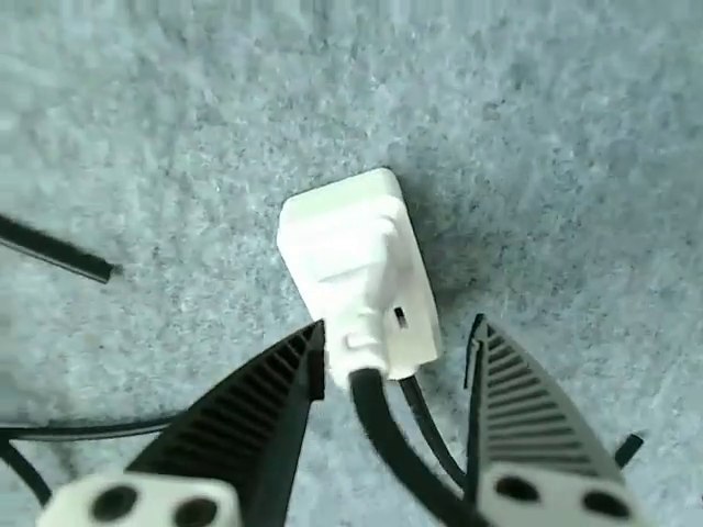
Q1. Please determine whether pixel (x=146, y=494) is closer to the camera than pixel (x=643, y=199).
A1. Yes

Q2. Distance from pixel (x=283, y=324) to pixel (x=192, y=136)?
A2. 2.2 in

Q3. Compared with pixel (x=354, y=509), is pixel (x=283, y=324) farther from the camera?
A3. No

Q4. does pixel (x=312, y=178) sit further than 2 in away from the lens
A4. Yes

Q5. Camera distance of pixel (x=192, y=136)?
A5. 4.4 in

